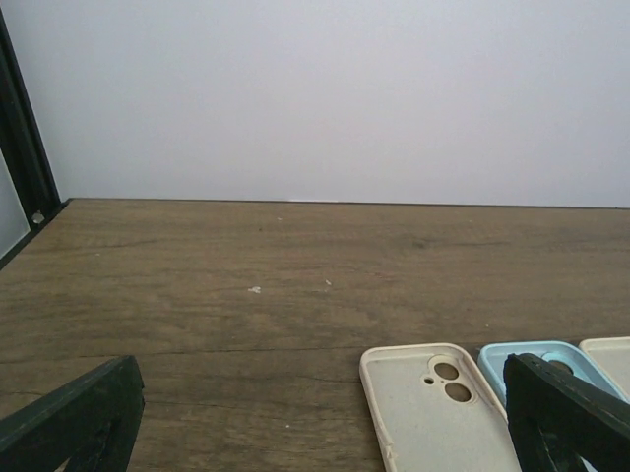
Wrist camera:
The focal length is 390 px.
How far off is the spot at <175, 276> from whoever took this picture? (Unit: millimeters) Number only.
328
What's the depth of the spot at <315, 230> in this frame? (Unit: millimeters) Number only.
412
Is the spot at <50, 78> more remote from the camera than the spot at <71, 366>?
Yes
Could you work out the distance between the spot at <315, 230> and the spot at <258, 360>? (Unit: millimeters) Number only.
183
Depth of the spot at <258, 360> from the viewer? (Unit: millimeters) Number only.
257
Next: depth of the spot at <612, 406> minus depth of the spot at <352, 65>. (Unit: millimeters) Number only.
-359
